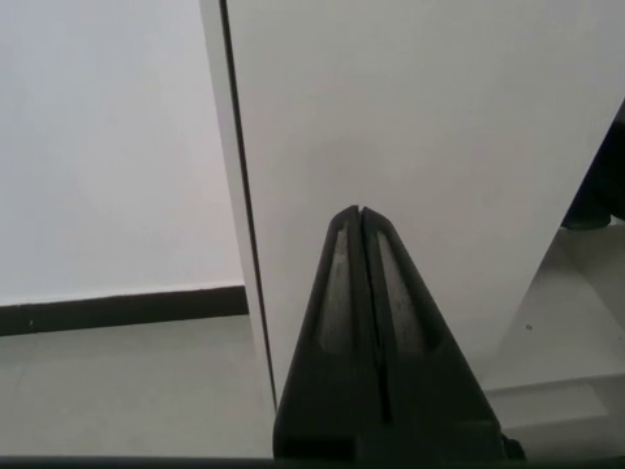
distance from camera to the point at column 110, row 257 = 74.0 centimeters.
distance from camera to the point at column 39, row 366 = 78.3 centimeters.
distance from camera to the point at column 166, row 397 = 74.0 centimeters.
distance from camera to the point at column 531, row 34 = 24.0 centimeters.
